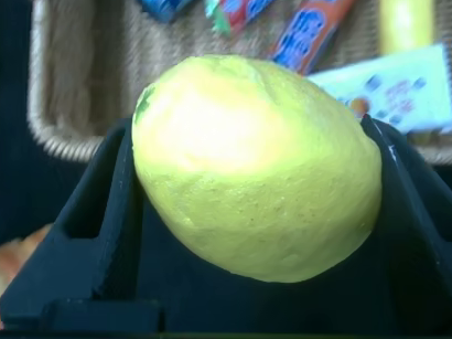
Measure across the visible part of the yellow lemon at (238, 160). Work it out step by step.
Physical span: about 7.5 cm
Opposite edges: (136, 109), (373, 228)
Span in pixels = sqrt((373 - 136)^2 + (228 - 109)^2) = 265 px
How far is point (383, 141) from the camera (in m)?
0.106
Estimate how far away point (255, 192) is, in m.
0.084
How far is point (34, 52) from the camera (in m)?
0.189
